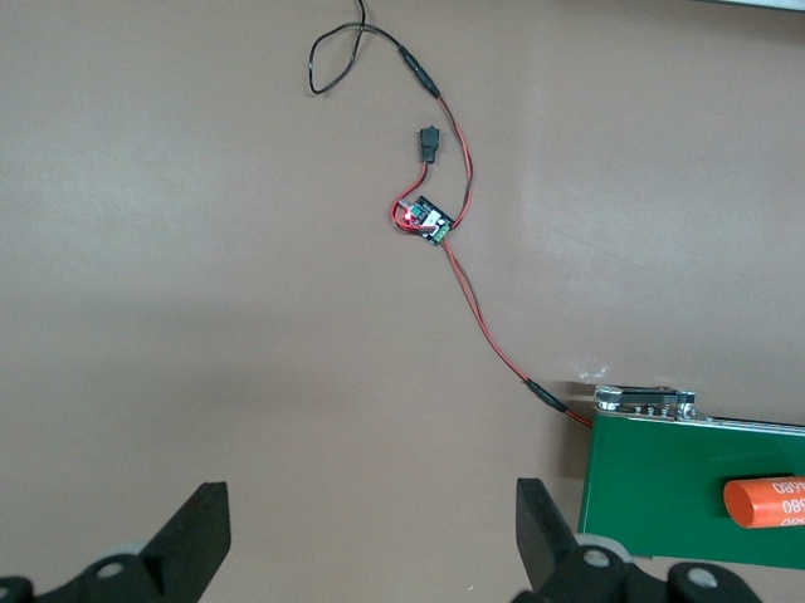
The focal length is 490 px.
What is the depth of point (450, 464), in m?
0.581
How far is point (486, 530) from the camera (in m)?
0.589
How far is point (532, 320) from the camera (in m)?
0.566
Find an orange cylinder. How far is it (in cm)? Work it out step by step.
Location: (772, 501)
Edge pixels: (763, 479), (766, 527)
Apparent span = sqrt((766 - 763)^2 + (527 - 479)^2) = 48 px
Actual span ≈ 4.5 cm
Distance = focal length * actual span / apparent span = 490 * 4.5 / 48 = 45.9 cm
